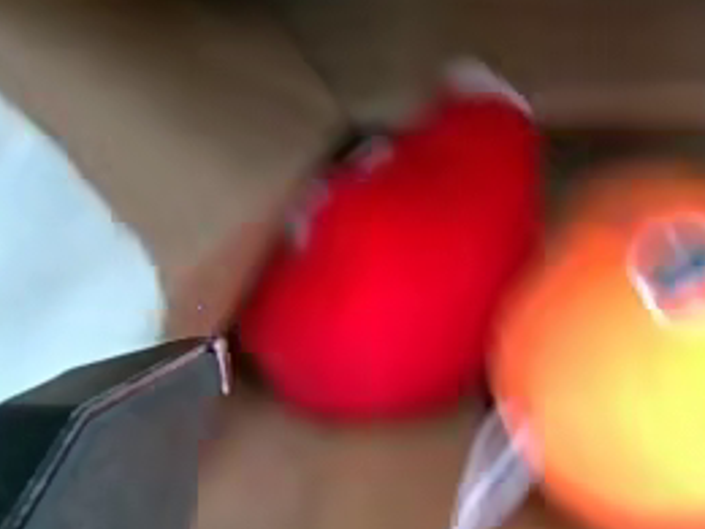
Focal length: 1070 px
the round red plush near 389,261 distance from viewpoint (inches) = 8.6
closest between the point at 74,459 and the point at 421,112 = point at 74,459
the point at 169,261 distance from viewpoint (inches) = 6.5
the point at 643,451 camera depth (inches) = 7.3
